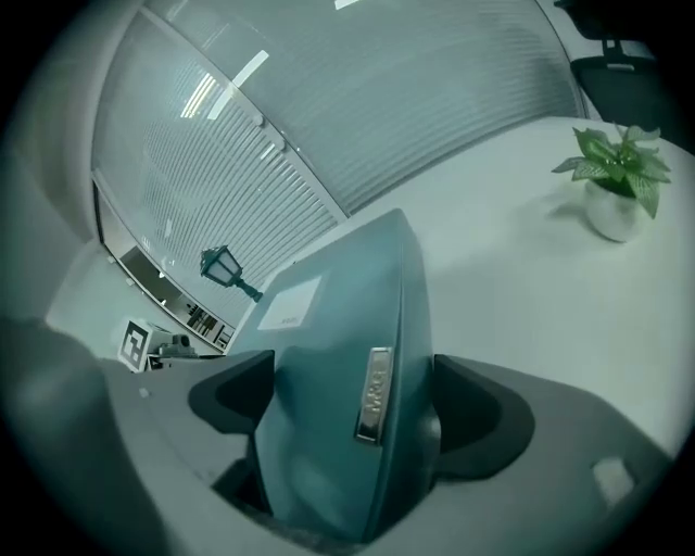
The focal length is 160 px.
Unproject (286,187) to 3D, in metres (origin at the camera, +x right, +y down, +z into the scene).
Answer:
(-0.193, -0.268, 0.442)

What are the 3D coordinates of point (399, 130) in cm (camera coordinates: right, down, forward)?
(12.5, -37.0, 32.7)

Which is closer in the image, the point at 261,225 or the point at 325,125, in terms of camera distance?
the point at 325,125

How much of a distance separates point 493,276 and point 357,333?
0.130 m

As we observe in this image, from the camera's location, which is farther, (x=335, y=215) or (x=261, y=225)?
(x=261, y=225)

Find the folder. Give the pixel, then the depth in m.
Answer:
(338,358), 0.072 m

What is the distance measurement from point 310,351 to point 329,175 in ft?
1.532

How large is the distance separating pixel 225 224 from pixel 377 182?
0.568 m

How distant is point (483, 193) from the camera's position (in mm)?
181

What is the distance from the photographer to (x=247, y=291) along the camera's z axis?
0.308 metres

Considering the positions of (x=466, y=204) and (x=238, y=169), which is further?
(x=238, y=169)

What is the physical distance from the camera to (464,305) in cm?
12.1

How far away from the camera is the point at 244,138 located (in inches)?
13.51

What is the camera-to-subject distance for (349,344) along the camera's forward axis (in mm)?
75

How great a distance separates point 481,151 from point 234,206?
74.2 centimetres

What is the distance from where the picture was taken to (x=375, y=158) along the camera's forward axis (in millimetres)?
380

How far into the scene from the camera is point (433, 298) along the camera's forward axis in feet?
0.479

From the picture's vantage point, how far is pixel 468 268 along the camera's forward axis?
0.454 feet
